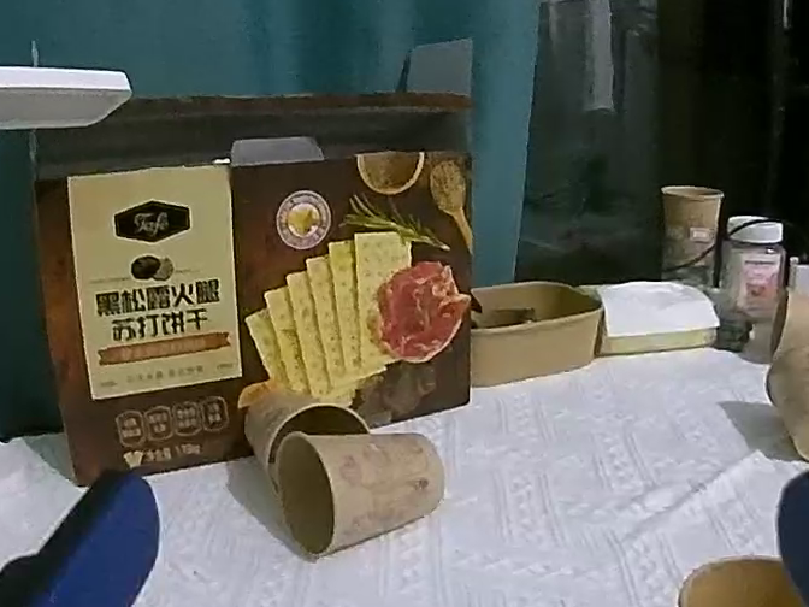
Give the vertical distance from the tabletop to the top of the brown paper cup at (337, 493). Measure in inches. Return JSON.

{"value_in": 2.7}

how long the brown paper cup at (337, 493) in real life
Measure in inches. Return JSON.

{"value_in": 4.0}

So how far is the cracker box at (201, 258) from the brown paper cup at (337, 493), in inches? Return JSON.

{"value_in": 7.5}

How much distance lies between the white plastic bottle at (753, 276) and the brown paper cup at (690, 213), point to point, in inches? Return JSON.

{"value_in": 4.1}

